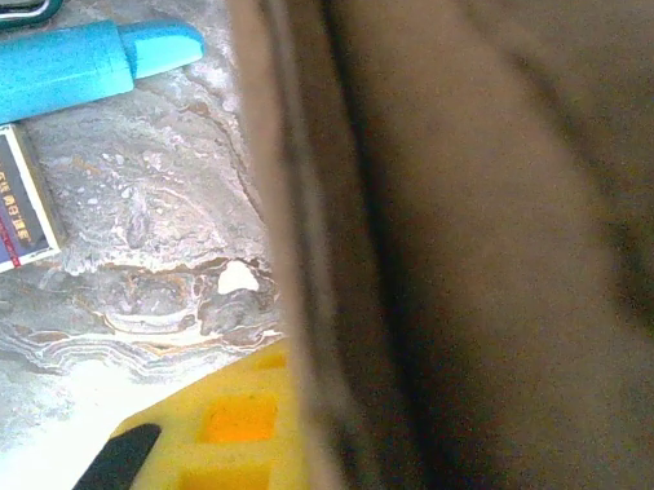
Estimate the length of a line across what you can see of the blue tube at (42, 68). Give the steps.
Actual size ≈ 3.1 cm
Opposite edges: (34, 35), (53, 110)
Apparent size = √((53 − 34)² + (110 − 35)²) = 77 px
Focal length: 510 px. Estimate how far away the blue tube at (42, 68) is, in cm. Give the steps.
Distance from the camera = focal length × actual size / apparent size = 510 × 3.1 / 77 = 20.5 cm
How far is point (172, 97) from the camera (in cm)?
25.2
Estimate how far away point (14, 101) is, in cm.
20.7
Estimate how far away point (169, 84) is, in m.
0.251
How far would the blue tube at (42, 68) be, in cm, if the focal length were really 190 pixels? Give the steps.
Distance from the camera = focal length × actual size / apparent size = 190 × 3.1 / 77 = 7.6 cm
